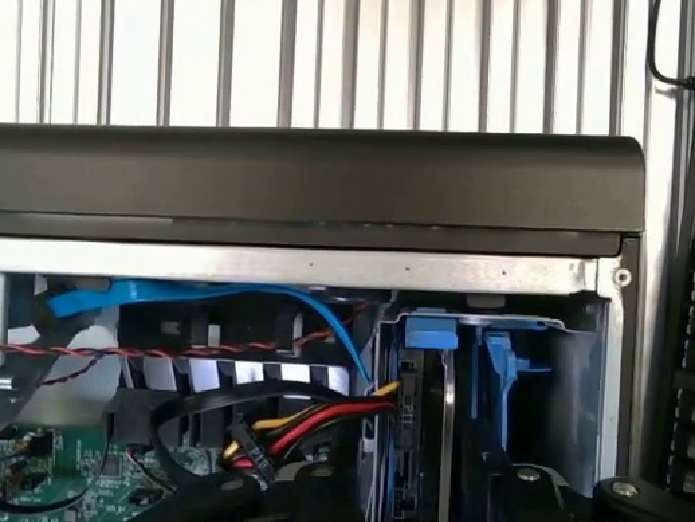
Question: What distance is there between the surface at <71, 428> and the disk seen at <442, 456> (inches)? Number only.
Answer: 10.3

Question: Determine whether the disk seen at <442, 456> is positioned at a distance of less than 10 inches from the camera. Yes or no?
Answer: yes

Question: Depth estimate for the surface at <640, 154>, please. Give it in inches. Number only.
Answer: 5.9

Question: Estimate the distance from the camera to the surface at <522, 180>. Give it in inches. Number only.
Answer: 5.9

Question: What's the depth of the surface at <39, 393> in this frame (inches)? Number only.
Answer: 13.4

Question: Looking at this photo, what's the depth of the surface at <395, 126> (inches)? Number only.
Answer: 13.2

